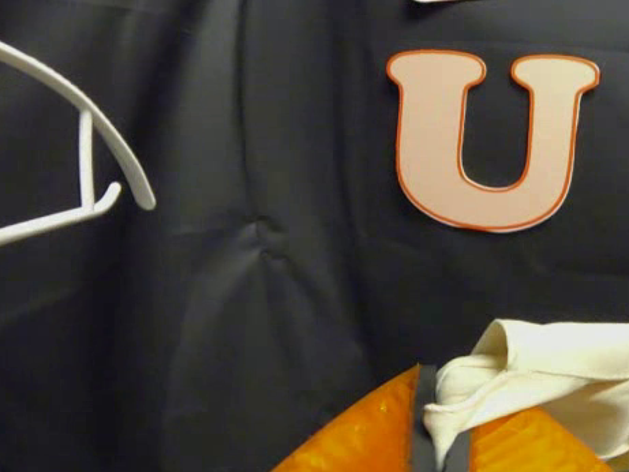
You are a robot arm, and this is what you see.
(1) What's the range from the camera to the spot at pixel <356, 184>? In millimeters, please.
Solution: 695 mm
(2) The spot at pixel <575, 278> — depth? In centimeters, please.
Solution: 59.1 cm
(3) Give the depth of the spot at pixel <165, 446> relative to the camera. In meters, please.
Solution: 0.590 m
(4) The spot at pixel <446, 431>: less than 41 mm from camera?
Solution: no
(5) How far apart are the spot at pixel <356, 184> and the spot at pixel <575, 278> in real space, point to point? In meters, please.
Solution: 0.391 m
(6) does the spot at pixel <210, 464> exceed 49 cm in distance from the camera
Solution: yes
